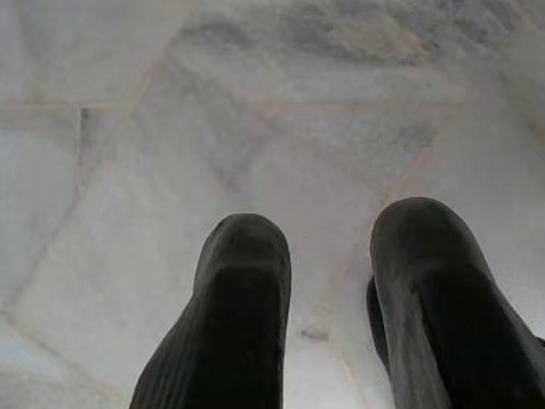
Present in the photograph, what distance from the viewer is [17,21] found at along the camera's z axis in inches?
27.87

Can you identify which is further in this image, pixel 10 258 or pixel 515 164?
pixel 10 258

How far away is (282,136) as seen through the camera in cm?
65.6

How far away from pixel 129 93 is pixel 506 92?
1.442 feet

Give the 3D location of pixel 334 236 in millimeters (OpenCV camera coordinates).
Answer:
(73, 37, 646)

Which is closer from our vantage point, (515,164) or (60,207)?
(515,164)

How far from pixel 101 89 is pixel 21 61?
4.42 inches

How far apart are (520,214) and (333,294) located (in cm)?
23.0

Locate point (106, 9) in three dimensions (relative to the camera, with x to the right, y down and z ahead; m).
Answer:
(-0.200, -0.236, 0.689)

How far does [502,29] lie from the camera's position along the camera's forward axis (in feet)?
2.046

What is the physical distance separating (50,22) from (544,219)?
63.0cm

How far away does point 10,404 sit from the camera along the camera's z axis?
707 mm

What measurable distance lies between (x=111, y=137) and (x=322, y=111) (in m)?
0.256

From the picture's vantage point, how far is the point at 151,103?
0.679 metres

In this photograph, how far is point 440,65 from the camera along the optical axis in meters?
0.632

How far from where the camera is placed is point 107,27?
688 mm

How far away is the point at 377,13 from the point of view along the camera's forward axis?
2.105 feet

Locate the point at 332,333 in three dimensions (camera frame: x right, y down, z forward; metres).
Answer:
(0.070, 0.149, 0.644)

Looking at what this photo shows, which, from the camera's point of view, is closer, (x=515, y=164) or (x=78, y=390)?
(x=515, y=164)

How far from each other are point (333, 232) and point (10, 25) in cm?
47.5

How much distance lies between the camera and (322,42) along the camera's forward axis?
2.132ft
